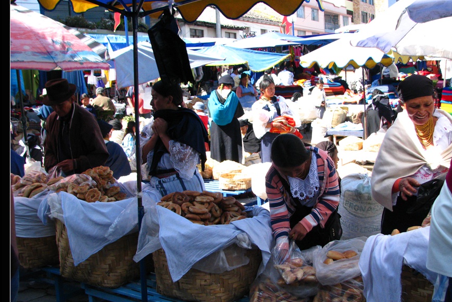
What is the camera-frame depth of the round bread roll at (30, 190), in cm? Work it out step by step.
Edge pixels: (22, 197), (39, 182)
Physical size parallel to the image plane ≈ 18.1 cm
Apparent size = sqrt((39 - 22)^2 + (197 - 182)^2) = 23 px
Focal length ≈ 460 px
Depth = focal length * physical size / apparent size = 460 * 18.1 / 23 = 362.0 cm
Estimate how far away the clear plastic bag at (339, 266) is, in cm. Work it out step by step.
Edge pixels: (319, 283), (367, 238)
Physical size parallel to the image plane ≈ 37.3 cm
Apparent size = sqrt((367 - 319)^2 + (283 - 238)^2) = 66 px
Depth = focal length * physical size / apparent size = 460 * 37.3 / 66 = 260.0 cm
